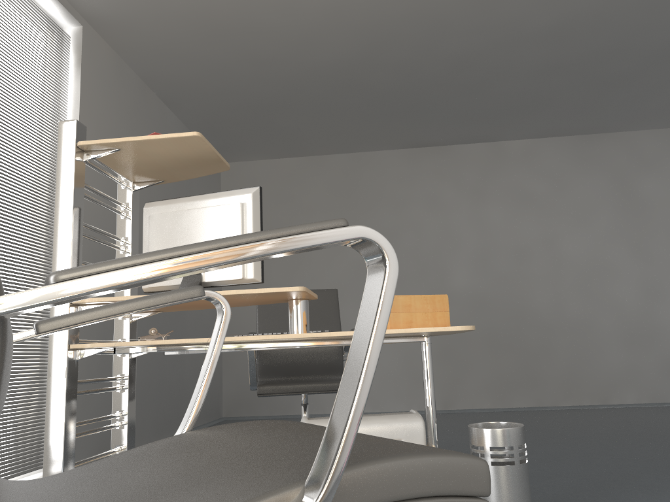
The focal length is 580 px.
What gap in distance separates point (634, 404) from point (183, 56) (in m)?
5.49

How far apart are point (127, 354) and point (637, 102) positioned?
5.41 metres

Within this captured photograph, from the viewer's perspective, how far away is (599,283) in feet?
20.6

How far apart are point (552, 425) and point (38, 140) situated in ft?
14.5

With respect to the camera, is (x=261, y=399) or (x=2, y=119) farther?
(x=261, y=399)

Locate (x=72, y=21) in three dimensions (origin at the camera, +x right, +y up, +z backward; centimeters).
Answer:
(-176, 154, -389)

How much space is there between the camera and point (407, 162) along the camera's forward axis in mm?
6729

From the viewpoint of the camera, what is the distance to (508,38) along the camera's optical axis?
445 cm

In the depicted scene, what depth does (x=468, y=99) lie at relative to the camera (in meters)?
5.49

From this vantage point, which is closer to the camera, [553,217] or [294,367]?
[294,367]

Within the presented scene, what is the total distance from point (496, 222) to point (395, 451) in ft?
20.1

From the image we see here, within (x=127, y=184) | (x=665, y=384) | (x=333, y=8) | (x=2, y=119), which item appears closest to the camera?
(x=127, y=184)

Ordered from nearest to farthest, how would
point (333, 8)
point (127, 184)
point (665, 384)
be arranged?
point (127, 184), point (333, 8), point (665, 384)

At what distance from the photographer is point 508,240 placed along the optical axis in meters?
6.45

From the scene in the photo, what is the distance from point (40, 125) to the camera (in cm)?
350

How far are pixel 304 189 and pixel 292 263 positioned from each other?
34.9 inches

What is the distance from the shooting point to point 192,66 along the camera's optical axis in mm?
4673

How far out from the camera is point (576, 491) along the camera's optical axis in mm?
2627

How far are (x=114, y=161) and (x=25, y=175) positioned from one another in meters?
1.36

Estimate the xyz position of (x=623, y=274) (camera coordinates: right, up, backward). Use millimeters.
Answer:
(3112, -250, -6252)

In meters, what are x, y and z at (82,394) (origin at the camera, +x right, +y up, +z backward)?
(-0.93, -0.53, -2.14)

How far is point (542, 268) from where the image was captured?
635cm

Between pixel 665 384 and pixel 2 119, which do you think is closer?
pixel 2 119
